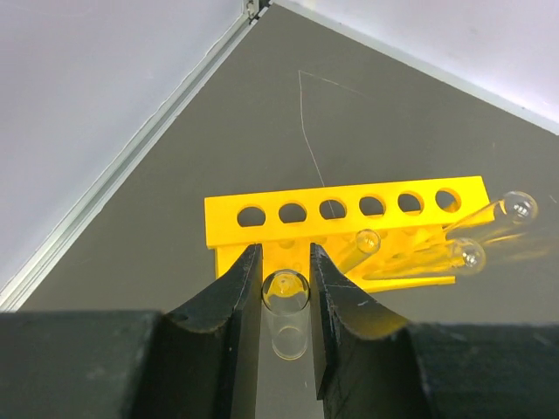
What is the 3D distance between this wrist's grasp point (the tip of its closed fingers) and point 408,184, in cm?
16.8

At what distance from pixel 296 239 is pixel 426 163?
8.54 inches

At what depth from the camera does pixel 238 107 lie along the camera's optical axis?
40.3 centimetres

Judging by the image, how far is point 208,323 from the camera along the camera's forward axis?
0.224 feet

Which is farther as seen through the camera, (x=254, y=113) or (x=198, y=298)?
(x=254, y=113)

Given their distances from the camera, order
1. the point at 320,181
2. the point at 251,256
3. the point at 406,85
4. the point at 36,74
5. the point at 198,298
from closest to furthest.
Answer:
the point at 198,298
the point at 251,256
the point at 36,74
the point at 320,181
the point at 406,85

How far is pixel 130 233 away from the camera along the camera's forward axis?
340mm

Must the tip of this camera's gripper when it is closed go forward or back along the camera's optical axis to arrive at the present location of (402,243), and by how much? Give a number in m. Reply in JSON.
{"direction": "forward", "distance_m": 0.167}

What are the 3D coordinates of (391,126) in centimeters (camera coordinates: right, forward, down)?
(12.9, 40.8, -10.1)

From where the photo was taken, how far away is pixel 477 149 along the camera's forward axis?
404 millimetres

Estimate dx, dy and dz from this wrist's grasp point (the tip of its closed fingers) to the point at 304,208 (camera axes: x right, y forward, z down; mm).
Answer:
(15, 121, -21)

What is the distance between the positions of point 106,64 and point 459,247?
1.143 ft

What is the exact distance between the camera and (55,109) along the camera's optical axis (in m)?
0.30

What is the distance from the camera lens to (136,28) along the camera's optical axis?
34.3cm

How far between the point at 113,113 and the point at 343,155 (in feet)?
0.85

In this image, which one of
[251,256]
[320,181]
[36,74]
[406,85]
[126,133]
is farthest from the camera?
[406,85]

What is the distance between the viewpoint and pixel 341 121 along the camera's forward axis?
406 mm

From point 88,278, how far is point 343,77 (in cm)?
36.7

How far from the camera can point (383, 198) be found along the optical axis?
272 mm

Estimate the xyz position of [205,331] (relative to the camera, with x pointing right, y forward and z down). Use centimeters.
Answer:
(-1.2, 5.3, 1.9)

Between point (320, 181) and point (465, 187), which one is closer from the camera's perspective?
point (465, 187)

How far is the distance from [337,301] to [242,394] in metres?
0.03

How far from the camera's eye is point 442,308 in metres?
0.33

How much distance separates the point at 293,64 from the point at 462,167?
0.791 ft

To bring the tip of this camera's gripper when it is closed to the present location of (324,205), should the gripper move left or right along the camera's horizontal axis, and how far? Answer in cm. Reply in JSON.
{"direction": "right", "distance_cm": 3.2}

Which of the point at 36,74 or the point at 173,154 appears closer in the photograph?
the point at 36,74

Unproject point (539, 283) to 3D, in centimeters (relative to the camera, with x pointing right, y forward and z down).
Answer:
(26.3, 34.8, 7.6)
